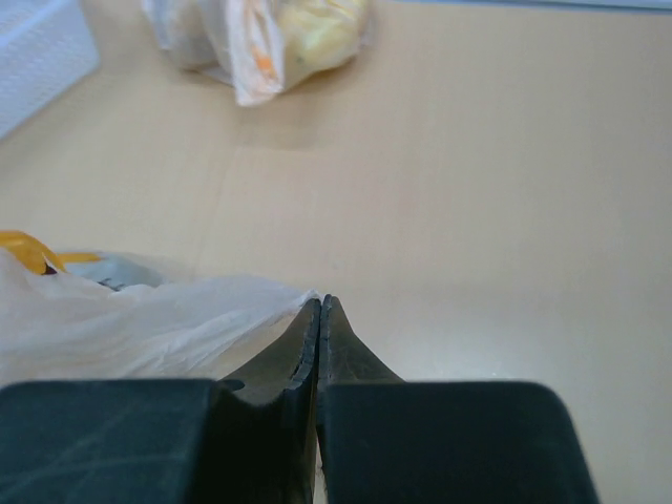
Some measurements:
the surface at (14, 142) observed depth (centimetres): 49
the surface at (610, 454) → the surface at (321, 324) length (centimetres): 33
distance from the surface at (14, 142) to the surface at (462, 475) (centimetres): 63
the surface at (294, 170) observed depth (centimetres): 44
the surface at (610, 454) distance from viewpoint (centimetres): 32
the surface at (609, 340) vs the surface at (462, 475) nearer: surface at (462, 475)
